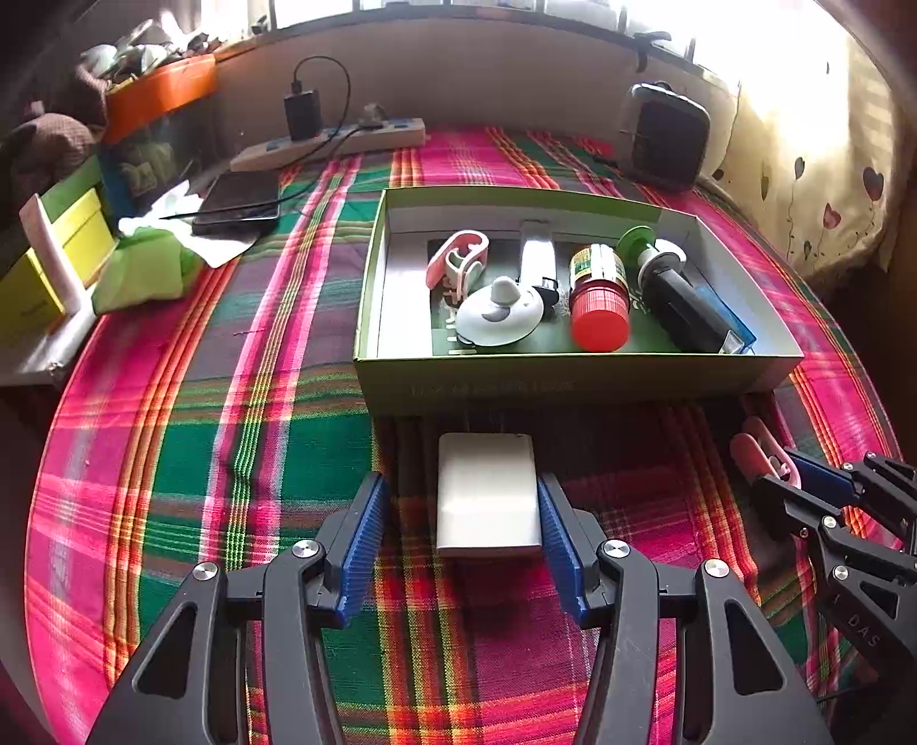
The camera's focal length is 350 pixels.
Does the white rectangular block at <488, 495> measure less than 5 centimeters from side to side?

yes

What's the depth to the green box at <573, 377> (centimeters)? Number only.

12.7

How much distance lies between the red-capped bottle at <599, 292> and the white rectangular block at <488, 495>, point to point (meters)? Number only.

0.104

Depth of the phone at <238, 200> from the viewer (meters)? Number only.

0.233

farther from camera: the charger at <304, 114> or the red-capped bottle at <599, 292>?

charger

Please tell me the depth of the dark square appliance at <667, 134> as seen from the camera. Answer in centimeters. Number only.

27.9

